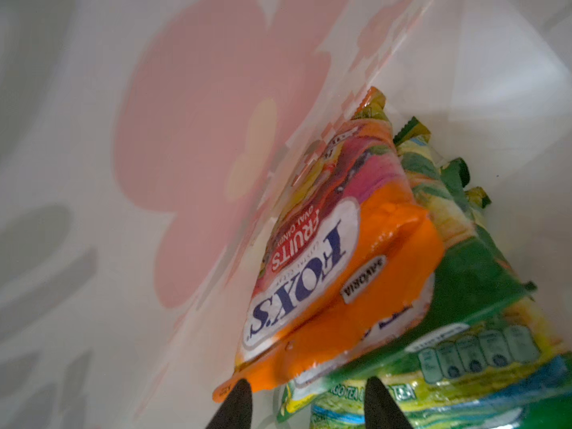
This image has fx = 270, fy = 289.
Give the straight-line distance between the orange-pink snack pouch at [329, 282] and the tool tip. 3.8 centimeters
